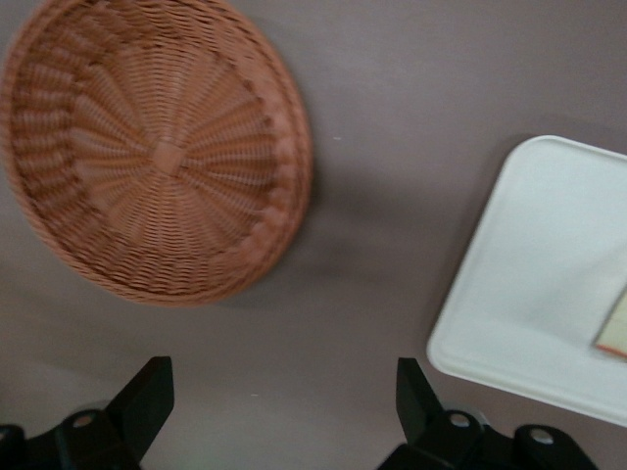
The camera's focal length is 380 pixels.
Estimate how far from the lens the basket located at (158, 147) is. (Unit: inches) Answer in a sentence.
Its depth is about 15.0 inches.
How much more distant than pixel (424, 392) is pixel (196, 338)? (Unit: inches) Answer in a sentence.
Pixel (196, 338) is 13.5 inches farther back.
How far away from the viewer does pixel (102, 454) sit? (Unit: inches) Tell me briefly.
Estimated at 3.4 inches.
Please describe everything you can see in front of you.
A round brown woven basket, which looks empty, sits at the upper left on a plain greyish surface. On the right is a white tray with rounded corners, partly out of view, with a pale item with a reddish edge on it. Two black gripper fingers reach in from the bottom of the view.
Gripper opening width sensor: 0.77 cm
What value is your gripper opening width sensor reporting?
The gripper opening width sensor reads 0.77 cm.
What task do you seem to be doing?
I may be about to move an item between the tray and the basket, though the photo alone doesn't make this certain.
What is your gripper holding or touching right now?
Nothing visible
Please tell me the depth of the tray located at (549, 284) as seen from the camera. (Unit: inches) Tell me briefly.
About 15.0 inches.
